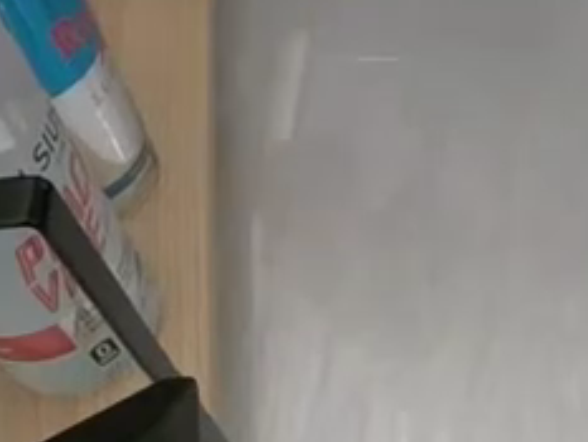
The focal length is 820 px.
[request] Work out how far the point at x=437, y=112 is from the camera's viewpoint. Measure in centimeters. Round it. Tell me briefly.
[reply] The distance between the lens and the point at x=437, y=112 is 39 centimeters.
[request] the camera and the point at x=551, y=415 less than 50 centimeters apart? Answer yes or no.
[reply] yes
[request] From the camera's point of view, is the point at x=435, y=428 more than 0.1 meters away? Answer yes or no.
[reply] yes
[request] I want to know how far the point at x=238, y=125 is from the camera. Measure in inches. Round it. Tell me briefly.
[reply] The point at x=238, y=125 appears at a camera distance of 16 inches.
